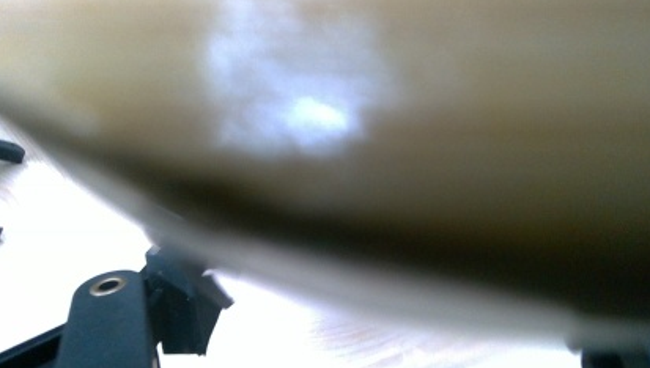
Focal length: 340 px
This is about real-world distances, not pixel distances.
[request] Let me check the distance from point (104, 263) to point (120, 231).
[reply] ~3.1 cm.
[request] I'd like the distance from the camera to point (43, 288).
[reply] ~28.5 cm.
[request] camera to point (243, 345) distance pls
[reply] ~26.4 cm.
